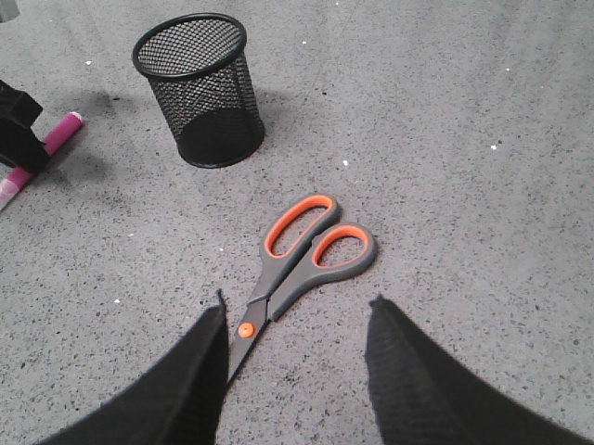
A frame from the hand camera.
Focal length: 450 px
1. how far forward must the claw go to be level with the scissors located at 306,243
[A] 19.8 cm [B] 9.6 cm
[A] 19.8 cm
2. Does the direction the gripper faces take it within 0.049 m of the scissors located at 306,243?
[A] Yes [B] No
[B] No
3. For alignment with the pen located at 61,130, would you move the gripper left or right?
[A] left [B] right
[A] left
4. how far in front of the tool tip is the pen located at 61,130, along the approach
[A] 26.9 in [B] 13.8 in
[B] 13.8 in
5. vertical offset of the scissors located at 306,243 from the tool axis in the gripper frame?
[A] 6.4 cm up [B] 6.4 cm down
[B] 6.4 cm down
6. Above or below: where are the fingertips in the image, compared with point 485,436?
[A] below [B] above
[B] above
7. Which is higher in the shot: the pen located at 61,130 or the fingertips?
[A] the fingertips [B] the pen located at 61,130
[B] the pen located at 61,130
